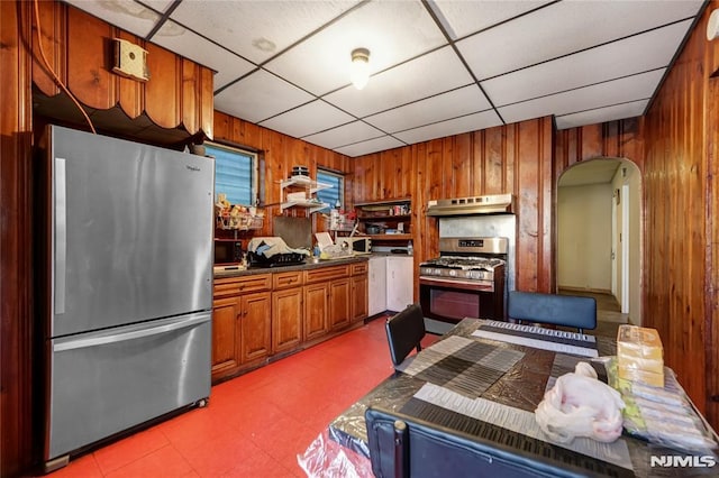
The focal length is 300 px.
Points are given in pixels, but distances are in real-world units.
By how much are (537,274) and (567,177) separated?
12.3 feet

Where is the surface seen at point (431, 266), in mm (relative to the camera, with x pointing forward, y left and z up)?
(3514, -848, -322)

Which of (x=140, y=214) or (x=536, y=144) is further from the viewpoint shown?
(x=536, y=144)

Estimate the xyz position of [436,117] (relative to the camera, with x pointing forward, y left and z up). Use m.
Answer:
(3.34, -0.86, 1.35)

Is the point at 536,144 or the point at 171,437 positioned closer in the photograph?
the point at 171,437

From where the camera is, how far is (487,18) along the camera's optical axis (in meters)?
1.82

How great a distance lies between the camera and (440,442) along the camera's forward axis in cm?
50

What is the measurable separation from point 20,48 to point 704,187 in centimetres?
383

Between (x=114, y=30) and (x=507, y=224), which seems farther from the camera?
(x=507, y=224)

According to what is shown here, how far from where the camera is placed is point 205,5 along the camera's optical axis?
171 centimetres

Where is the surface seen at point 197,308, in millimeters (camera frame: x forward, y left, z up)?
(2090, 1130, -481)

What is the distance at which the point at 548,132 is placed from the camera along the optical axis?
3281 mm

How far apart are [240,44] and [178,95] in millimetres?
596

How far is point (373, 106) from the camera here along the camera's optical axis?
3.04 meters

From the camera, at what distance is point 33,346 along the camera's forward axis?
1.60 m

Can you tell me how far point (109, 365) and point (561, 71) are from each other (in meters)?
3.72

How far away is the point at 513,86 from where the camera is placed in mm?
2637

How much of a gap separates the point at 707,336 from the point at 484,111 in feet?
8.14

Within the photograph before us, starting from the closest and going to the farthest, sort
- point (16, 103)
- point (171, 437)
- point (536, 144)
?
1. point (16, 103)
2. point (171, 437)
3. point (536, 144)

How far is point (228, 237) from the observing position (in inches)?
129

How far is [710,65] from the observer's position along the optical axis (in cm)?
167

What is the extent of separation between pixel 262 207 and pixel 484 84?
2.64 meters

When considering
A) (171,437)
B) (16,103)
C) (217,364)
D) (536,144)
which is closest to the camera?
(16,103)
